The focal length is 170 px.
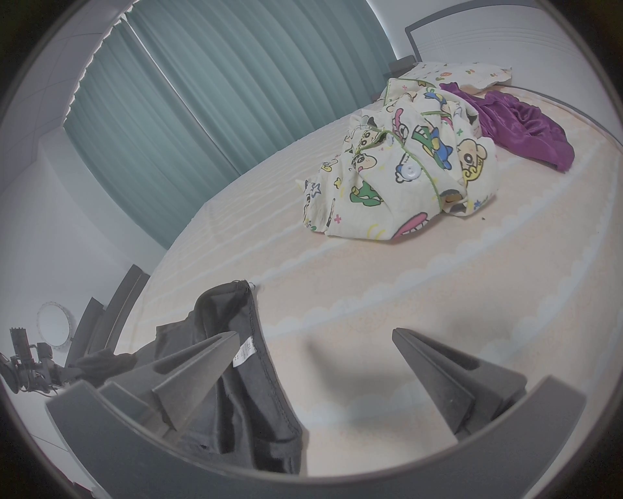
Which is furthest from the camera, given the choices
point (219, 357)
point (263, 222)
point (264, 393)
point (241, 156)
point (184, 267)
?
point (241, 156)

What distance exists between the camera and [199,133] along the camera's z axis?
1.106 m

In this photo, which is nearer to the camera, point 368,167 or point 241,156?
point 368,167

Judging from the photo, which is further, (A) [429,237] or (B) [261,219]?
(B) [261,219]

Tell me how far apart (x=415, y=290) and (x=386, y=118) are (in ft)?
0.657

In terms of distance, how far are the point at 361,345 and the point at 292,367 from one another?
58 millimetres

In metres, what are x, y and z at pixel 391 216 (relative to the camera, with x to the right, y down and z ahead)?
(0.070, -0.029, 0.137)

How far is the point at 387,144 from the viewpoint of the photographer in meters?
0.165

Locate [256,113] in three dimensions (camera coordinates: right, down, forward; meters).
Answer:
(-0.433, -1.083, 1.081)

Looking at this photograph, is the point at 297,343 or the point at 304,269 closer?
the point at 297,343

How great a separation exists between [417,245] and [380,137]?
0.139 m

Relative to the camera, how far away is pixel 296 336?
0.136 m

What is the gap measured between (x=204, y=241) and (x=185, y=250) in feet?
0.549

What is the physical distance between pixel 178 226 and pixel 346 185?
2.275 meters

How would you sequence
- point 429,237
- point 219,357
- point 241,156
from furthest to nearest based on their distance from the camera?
point 241,156 → point 429,237 → point 219,357

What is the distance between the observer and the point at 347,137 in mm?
326

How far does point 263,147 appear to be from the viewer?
1.280m

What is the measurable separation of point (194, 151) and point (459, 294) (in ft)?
6.079

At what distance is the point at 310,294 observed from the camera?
6.23 inches

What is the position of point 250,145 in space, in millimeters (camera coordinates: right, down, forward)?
(-514, -891, 1252)

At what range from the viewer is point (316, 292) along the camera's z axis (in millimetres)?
156

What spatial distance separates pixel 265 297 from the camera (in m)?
0.184

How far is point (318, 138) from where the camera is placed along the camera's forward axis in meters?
0.670
